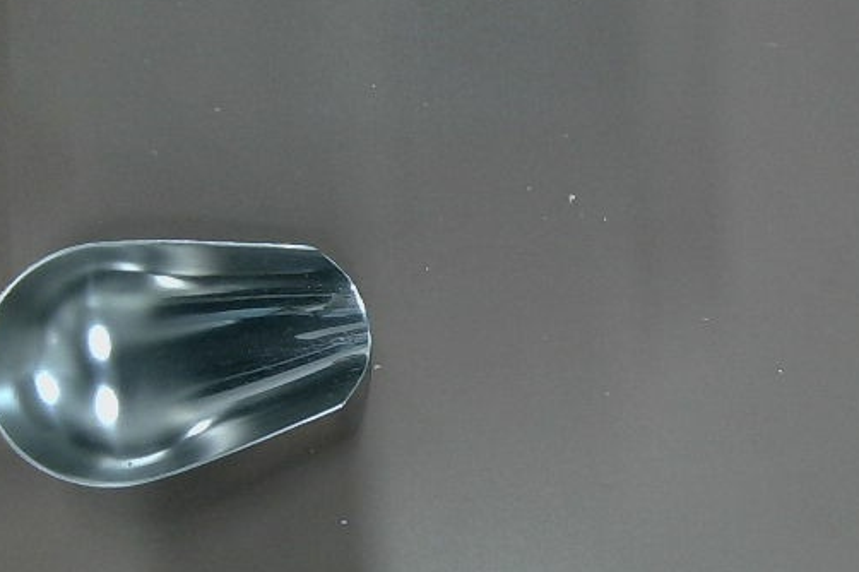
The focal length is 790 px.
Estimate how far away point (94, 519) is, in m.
0.358
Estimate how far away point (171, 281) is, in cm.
32.7
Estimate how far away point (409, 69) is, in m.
0.348
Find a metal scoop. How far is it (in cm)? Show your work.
Position in the image: (173, 363)
Edges: (162, 240), (162, 480)
Apparent span = 480 - 240 = 240 px
True span: about 9.9 cm
Depth = focal length * true span / apparent span = 790 * 9.9 / 240 = 32.6 cm
